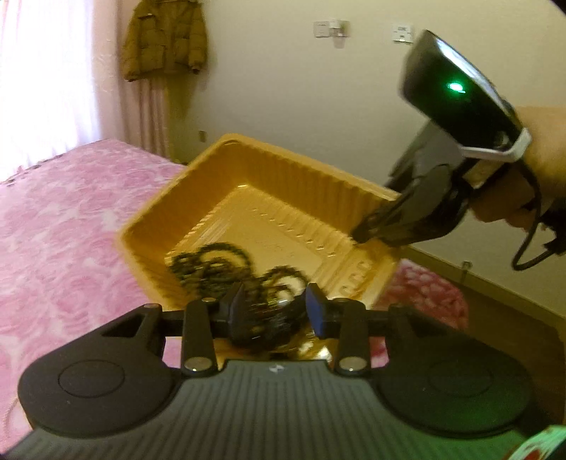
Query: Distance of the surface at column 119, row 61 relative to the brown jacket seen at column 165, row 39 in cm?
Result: 34.0
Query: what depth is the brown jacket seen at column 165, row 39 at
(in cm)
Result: 129.2
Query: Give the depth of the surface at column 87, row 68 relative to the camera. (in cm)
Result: 113.2
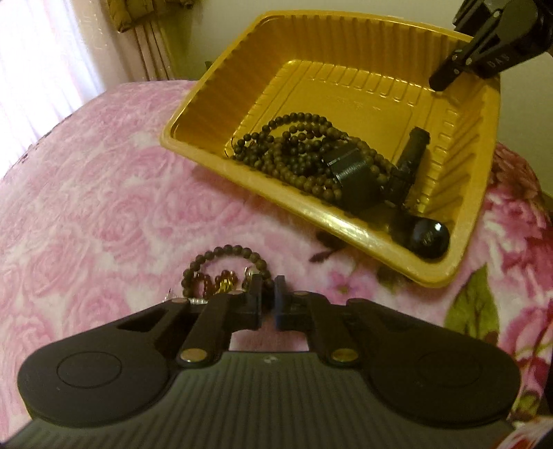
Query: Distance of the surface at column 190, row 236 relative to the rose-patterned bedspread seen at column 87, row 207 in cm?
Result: 19.6
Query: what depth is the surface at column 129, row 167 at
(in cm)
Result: 32.2
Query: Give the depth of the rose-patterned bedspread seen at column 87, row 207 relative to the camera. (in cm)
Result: 28.2
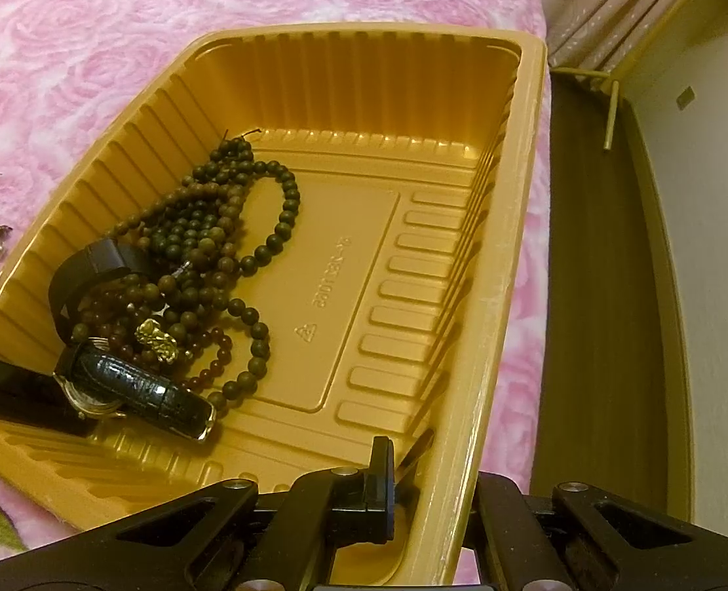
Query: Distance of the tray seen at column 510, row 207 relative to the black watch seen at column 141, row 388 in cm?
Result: 14.1
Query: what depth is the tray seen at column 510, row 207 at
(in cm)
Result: 14.4
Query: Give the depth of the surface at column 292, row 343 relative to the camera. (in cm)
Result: 20.0
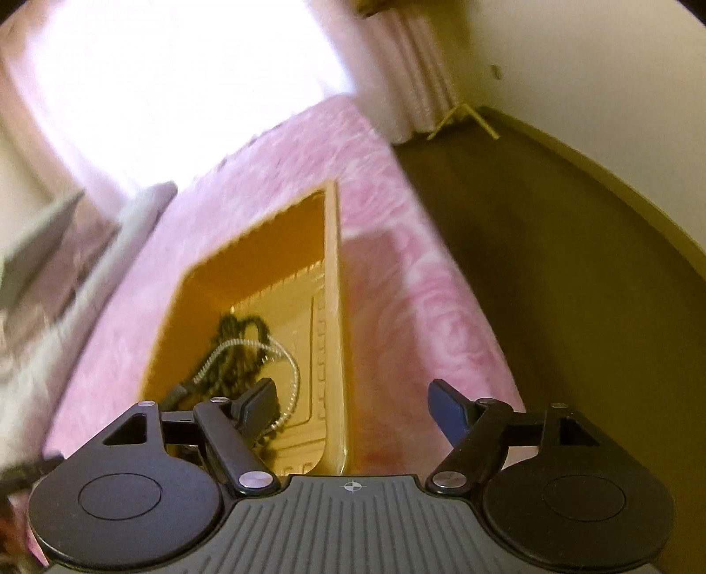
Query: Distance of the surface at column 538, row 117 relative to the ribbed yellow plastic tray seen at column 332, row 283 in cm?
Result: 158.4
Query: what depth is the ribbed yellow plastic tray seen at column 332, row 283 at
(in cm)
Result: 18.6
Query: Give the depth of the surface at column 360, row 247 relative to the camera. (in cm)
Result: 31.0
